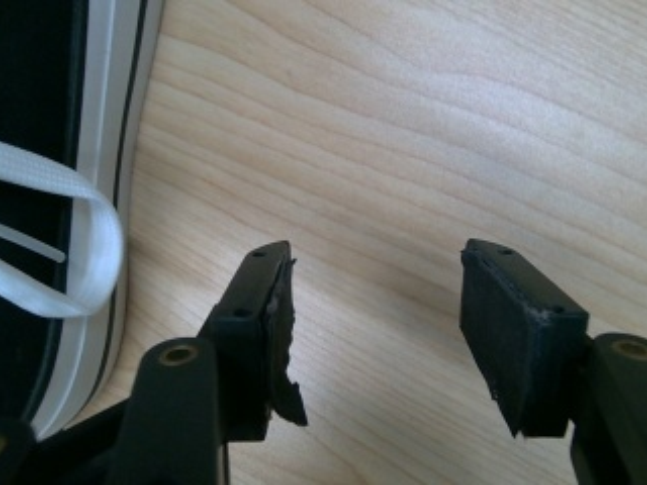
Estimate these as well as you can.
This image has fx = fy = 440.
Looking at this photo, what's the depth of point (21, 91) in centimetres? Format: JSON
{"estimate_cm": 10.6}

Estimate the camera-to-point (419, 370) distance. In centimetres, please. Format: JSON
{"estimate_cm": 13.3}

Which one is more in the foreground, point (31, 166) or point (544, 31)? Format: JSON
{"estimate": "point (31, 166)"}

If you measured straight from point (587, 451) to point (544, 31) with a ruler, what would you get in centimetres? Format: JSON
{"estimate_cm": 11.6}

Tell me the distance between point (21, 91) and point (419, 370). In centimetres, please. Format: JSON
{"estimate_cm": 12.9}

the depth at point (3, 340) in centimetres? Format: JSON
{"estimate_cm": 10.6}

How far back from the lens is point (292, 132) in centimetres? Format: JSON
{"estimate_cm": 13.8}

